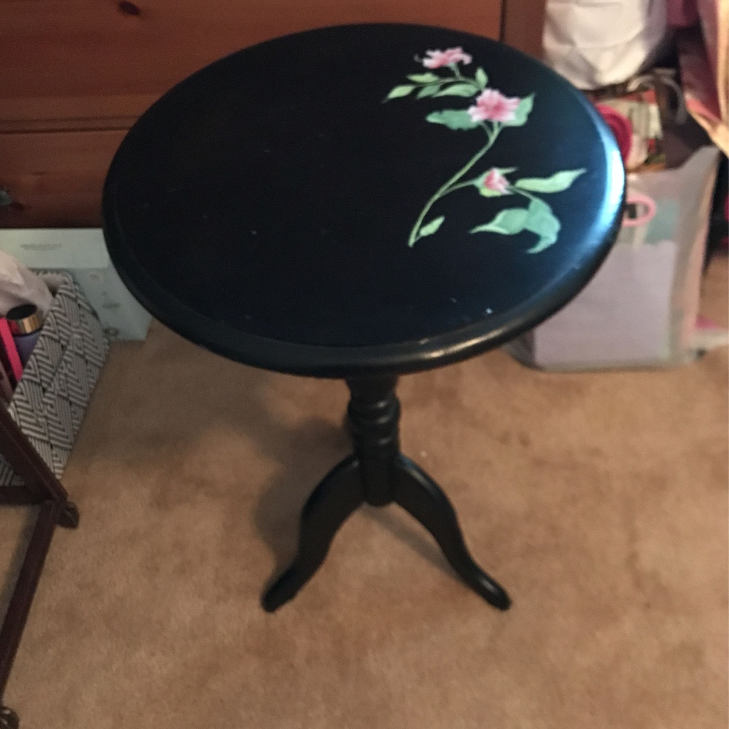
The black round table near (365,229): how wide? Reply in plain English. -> Something like 41.3 centimetres.
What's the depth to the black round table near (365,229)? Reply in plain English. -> The depth is 90.0 centimetres.
